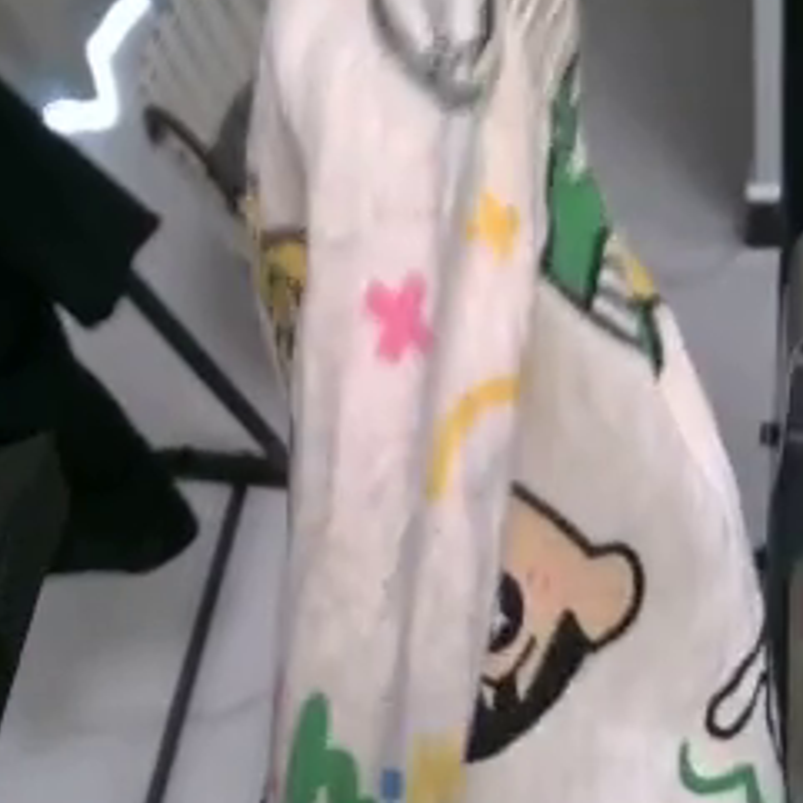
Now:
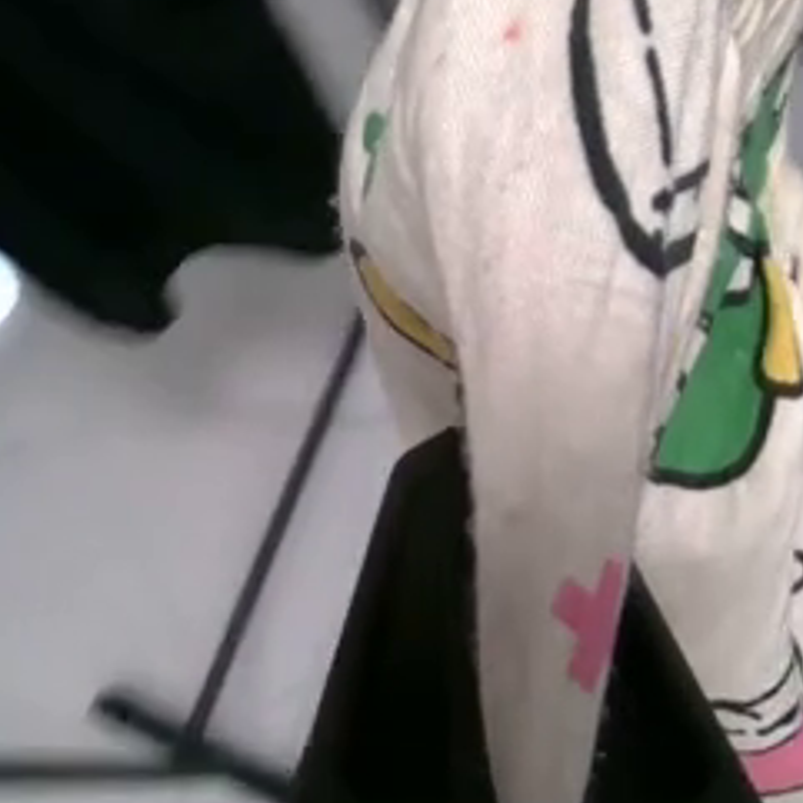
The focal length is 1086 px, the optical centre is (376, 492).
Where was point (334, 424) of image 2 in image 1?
[190, 722]
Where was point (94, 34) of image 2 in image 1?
out of view
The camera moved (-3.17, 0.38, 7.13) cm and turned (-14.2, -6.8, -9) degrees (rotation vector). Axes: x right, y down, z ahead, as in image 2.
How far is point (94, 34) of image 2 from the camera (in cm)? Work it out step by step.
Match in image 1: out of view, so can't triangulate
Depth by eye ~ 66.6 cm
